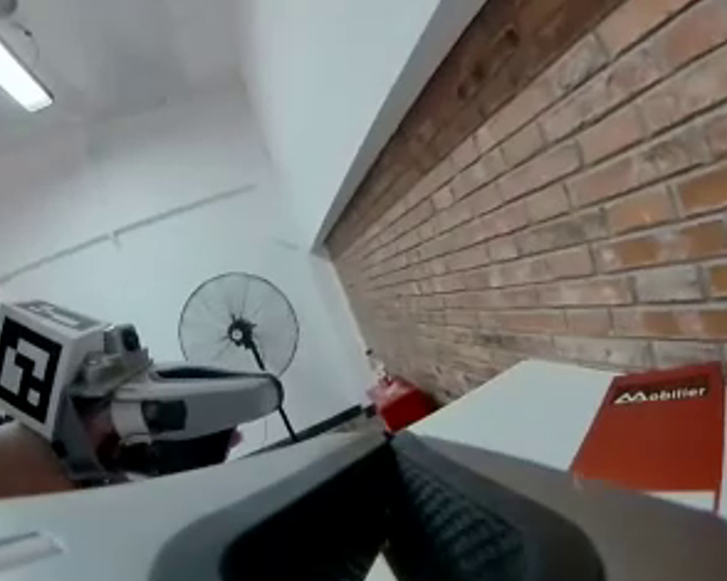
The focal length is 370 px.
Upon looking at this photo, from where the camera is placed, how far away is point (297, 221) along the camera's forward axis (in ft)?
9.09

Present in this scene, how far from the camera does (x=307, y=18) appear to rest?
3.245 feet

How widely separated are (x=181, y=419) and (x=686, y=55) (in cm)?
60.1

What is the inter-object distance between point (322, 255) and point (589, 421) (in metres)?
2.67

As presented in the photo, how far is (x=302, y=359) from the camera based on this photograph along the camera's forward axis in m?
3.01

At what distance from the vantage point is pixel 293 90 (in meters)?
1.48

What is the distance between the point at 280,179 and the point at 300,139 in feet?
3.99

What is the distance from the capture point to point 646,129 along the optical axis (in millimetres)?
388

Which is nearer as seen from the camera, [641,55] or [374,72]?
[641,55]

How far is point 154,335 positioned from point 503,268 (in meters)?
2.82

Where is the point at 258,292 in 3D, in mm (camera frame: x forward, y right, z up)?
(2525, -717, -22)

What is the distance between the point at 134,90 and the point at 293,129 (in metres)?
1.92

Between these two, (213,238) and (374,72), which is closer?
(374,72)

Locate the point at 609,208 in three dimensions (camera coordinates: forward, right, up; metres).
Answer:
(0.501, 0.381, 0.122)

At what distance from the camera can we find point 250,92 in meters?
2.72

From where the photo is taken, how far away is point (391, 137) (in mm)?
1114

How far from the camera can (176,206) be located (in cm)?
285.9

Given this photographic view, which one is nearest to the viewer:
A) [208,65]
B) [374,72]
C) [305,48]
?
[374,72]

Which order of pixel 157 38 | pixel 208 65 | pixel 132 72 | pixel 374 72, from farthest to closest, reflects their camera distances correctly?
pixel 208 65 > pixel 132 72 > pixel 157 38 > pixel 374 72

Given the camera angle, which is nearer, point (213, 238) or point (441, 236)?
point (441, 236)

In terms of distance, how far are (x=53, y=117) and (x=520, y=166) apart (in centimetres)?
360.0

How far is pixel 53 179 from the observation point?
2.64 meters

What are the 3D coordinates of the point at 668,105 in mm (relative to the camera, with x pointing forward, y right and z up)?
(344, 377, 225)
